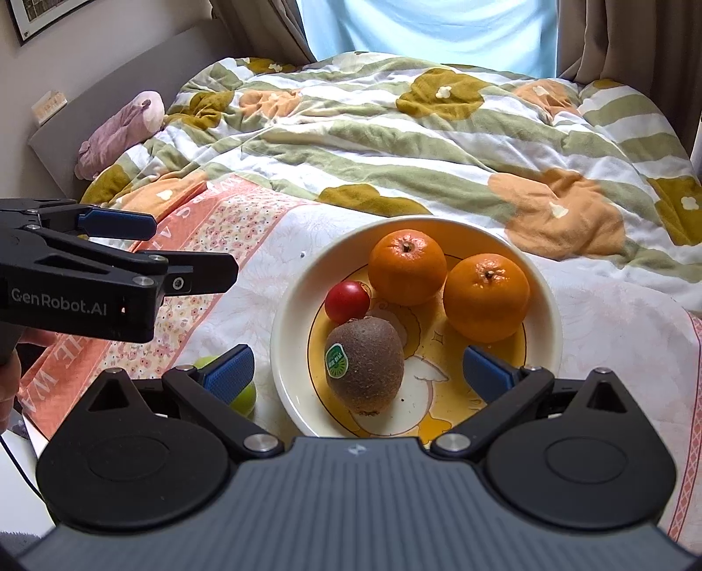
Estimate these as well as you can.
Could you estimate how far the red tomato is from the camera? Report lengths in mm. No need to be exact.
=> Estimated at 236 millimeters.
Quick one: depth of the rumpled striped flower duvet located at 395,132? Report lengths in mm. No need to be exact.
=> That's 722 millimeters.
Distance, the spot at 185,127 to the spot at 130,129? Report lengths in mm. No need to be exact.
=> Straight line: 209 millimeters.
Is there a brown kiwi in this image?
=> yes
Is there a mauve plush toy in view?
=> yes
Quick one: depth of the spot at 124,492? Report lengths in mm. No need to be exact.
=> 34 millimeters.
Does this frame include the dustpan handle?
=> no
